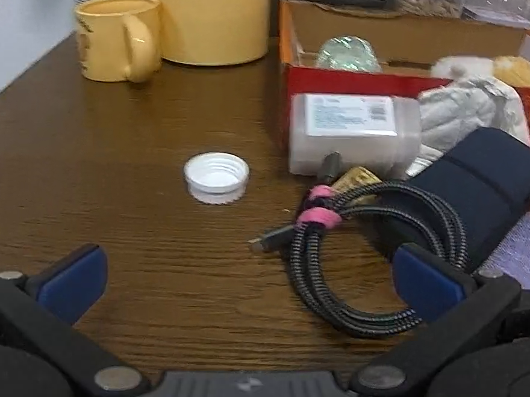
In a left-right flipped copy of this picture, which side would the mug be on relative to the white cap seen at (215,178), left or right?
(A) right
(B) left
A
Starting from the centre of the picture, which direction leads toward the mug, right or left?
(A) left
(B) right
A
